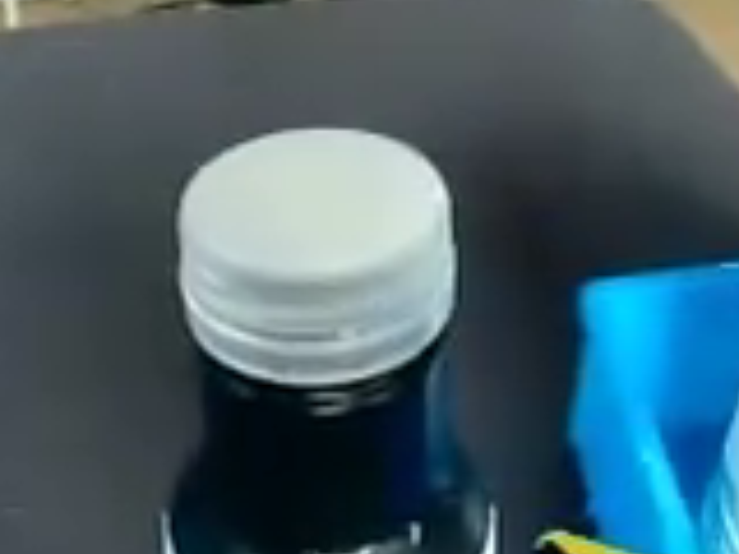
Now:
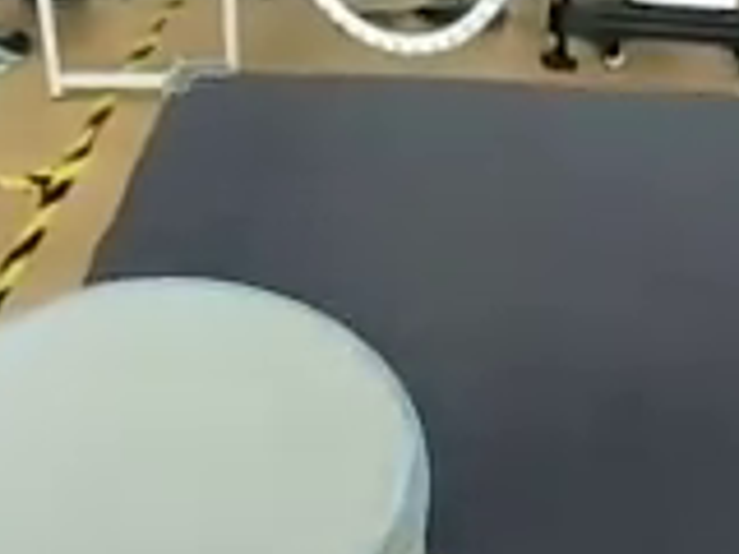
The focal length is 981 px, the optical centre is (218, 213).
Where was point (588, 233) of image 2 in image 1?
[19, 123]
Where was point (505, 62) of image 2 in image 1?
hidden
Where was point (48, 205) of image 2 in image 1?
out of view
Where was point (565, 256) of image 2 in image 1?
out of view
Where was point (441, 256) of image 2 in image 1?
out of view
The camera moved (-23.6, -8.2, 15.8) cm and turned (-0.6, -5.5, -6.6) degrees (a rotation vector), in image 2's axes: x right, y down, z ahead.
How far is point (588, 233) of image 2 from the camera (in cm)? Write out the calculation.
Match in image 1: (19, 123)
Lens distortion: too large to triangulate
Depth by eye ≈ 44.7 cm
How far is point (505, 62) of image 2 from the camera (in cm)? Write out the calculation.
Match in image 1: hidden, so can't triangulate
Depth by eye ≈ 235.5 cm
